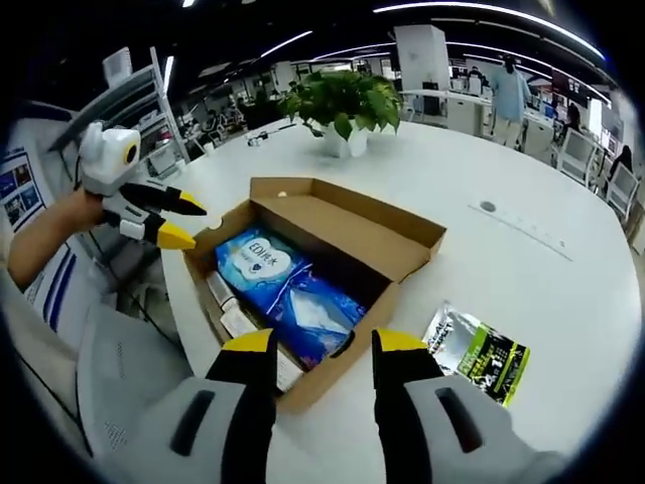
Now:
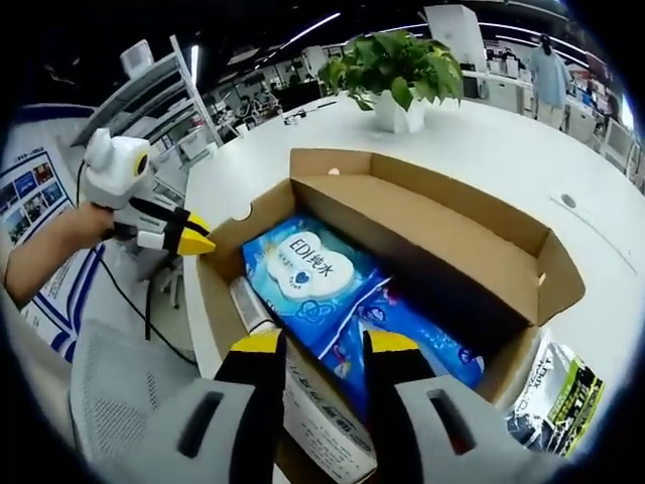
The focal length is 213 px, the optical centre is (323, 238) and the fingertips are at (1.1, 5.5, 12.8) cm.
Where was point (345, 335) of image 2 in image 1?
[282, 297]
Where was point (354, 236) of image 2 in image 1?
[293, 240]
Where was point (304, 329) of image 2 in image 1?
[257, 297]
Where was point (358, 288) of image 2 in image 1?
[292, 272]
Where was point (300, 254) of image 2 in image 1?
[256, 253]
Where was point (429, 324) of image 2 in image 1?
[338, 291]
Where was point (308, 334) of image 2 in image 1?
[259, 300]
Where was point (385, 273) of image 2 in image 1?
[310, 261]
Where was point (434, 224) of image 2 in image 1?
[345, 230]
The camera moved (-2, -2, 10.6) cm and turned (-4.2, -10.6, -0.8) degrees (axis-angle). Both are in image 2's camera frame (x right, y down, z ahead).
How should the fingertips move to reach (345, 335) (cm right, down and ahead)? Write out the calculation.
Match in image 1: (282, 297)
Lens distortion: small
With the camera's turn undone = (282, 297) rotated by (4.2, 10.6, 0.8) degrees = (322, 279)
Shift in y = 279 - 335 = -56 px
Pixels from centre = 279 - 238 = 41 px
Depth = (focal length × move down - pixels from centre × move ahead) / shift = (213 × (-2) - 41 × 10.6) / (-56) = (-426 - 434.6) / (-56) = -860.6 / (-56) = 15.4 cm
Right of the camera ≈ 1.7 cm
Down from the camera ≈ 7.6 cm
From the fingertips = (right, down, depth) - fingertips = (1.7, 7.6, 15.4) - (1.1, 5.5, 12.8) = (0.6, 2.1, 2.6) cm
If I closed now, would that point be between the fingertips? no
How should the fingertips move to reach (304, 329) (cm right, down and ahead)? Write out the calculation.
Match in image 1: (257, 297)
Lens distortion: small
With the camera's turn undone = (257, 297) rotated by (4.2, 10.6, 0.8) degrees = (298, 278)
Shift in y = 278 - 329 = -51 px
Pixels from centre = 278 - 238 = 40 px
Depth = (focal length × move down - pixels from centre × move ahead) / shift = (213 × (-2) - 40 × 10.6) / (-51) = (-426 - 424) / (-51) = -850 / (-51) = 16.7 cm
Right of the camera ≈ -1.5 cm
Down from the camera ≈ 7.6 cm
From the fingertips = (right, down, depth) - fingertips = (-1.5, 7.6, 16.7) - (1.1, 5.5, 12.8) = (-2.6, 2.1, 3.9) cm
If I closed now, would that point be between the fingertips? no
